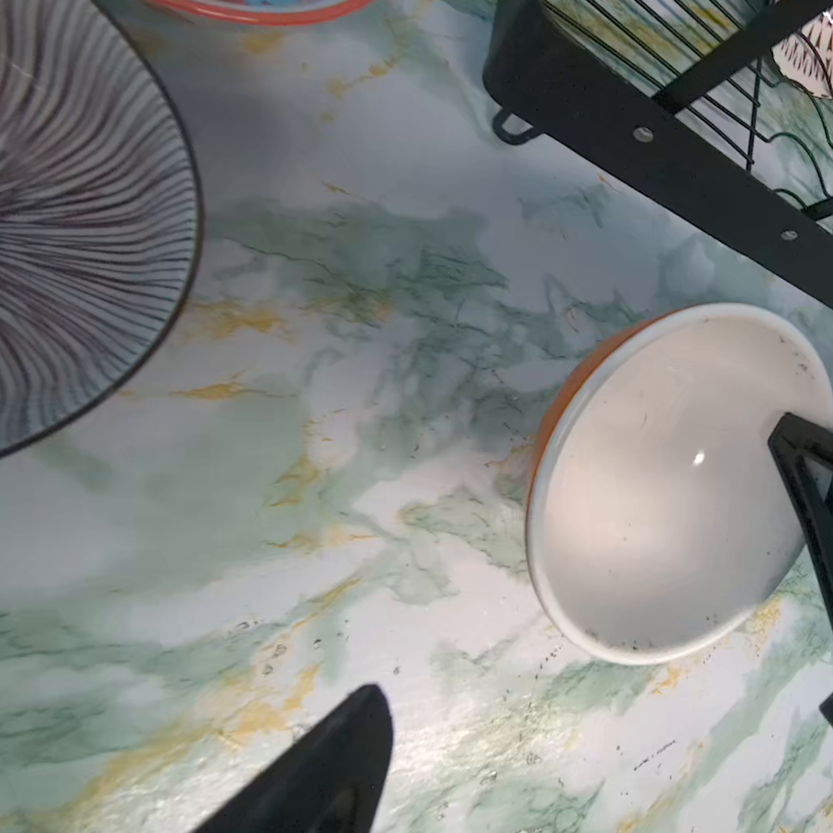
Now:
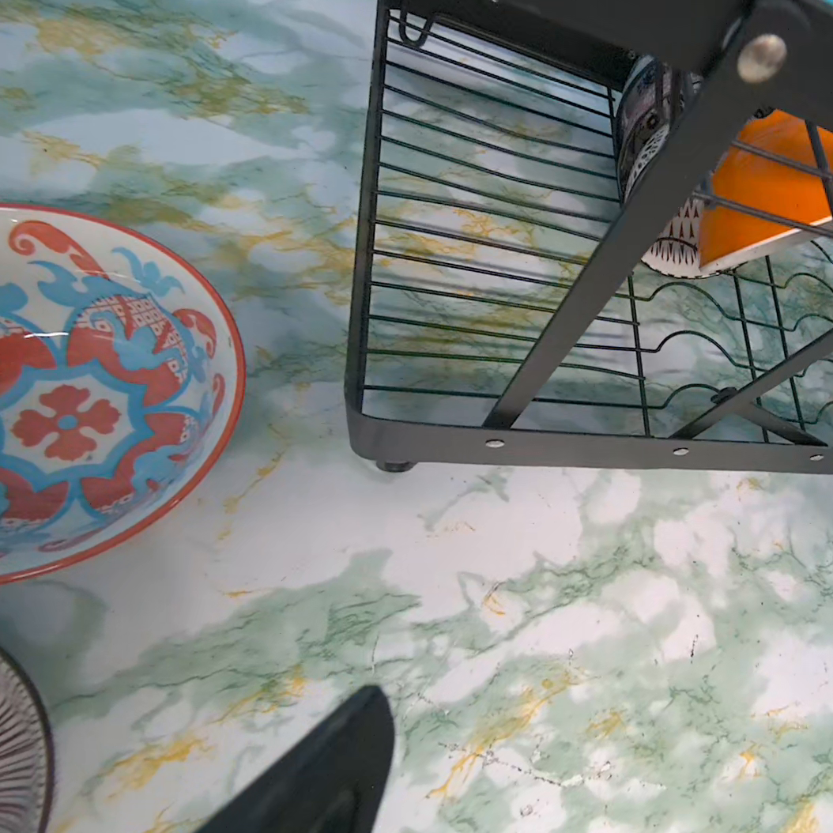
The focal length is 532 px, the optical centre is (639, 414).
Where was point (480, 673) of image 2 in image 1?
[549, 377]
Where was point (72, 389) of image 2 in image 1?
out of view
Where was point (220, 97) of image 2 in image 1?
out of view
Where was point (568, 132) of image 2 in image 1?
out of view
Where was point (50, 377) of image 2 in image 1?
out of view
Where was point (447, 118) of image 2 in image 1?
out of view
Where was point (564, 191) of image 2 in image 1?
out of view
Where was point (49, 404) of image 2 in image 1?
out of view
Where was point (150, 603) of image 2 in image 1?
[242, 153]
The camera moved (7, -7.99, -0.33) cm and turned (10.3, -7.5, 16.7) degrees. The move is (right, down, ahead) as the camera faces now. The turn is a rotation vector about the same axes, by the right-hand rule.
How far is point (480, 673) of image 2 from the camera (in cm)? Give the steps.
In image 1: (549, 377)
Lens distortion: small, but non-square pixels can throw off triangulation
Depth ≈ 25.4 cm
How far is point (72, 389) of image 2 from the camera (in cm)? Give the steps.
In image 1: out of view, so can't triangulate
Depth ≈ 21.5 cm
